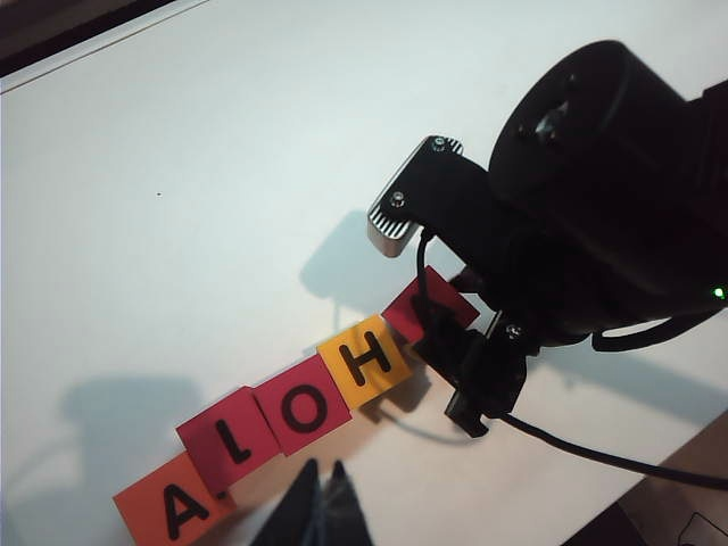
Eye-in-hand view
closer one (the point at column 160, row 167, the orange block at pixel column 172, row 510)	The orange block at pixel column 172, row 510
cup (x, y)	Not found
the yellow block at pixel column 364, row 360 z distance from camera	36.2 cm
